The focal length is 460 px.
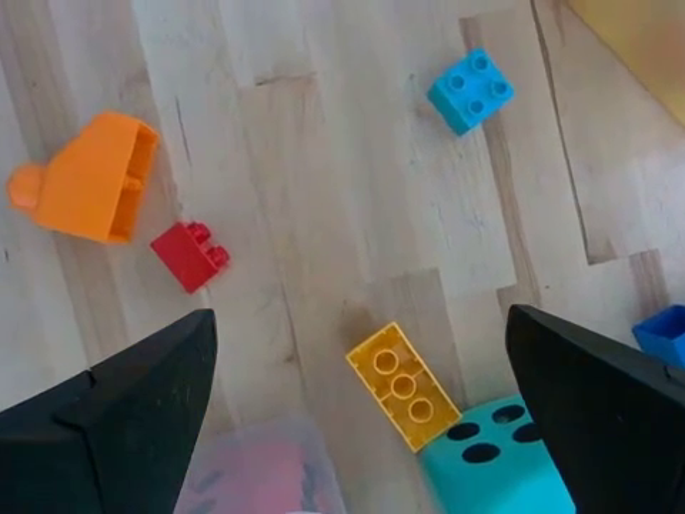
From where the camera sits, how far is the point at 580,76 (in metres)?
0.273

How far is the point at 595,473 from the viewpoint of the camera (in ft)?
0.260

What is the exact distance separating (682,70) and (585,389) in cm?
24.6

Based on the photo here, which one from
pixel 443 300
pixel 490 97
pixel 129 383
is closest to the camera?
pixel 129 383

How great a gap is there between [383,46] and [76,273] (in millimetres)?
215

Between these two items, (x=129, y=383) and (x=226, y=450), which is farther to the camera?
(x=226, y=450)

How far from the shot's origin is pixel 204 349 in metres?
0.095

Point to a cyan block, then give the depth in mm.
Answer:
(471, 90), 247 mm

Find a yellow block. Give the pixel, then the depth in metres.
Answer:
(403,384), 0.249 metres

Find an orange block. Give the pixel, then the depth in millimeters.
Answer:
(89, 180), 223 millimeters

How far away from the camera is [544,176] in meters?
0.272

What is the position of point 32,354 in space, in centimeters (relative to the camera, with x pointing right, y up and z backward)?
(-17.4, -5.5, -25.3)

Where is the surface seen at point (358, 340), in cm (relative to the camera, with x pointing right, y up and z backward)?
(0.9, -4.8, -26.7)

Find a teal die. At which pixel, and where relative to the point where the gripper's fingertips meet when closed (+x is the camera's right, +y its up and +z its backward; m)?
(501, 457), offset (0.065, -0.073, -0.102)

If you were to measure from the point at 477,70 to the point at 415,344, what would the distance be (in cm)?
15.3

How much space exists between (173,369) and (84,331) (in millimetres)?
210

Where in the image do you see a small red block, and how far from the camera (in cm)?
(190, 257), 22.8 cm

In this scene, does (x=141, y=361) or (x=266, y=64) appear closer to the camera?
(x=141, y=361)

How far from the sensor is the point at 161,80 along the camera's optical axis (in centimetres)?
25.5

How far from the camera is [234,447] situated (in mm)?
258

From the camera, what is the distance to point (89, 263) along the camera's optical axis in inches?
10.02

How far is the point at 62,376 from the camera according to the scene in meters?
0.255
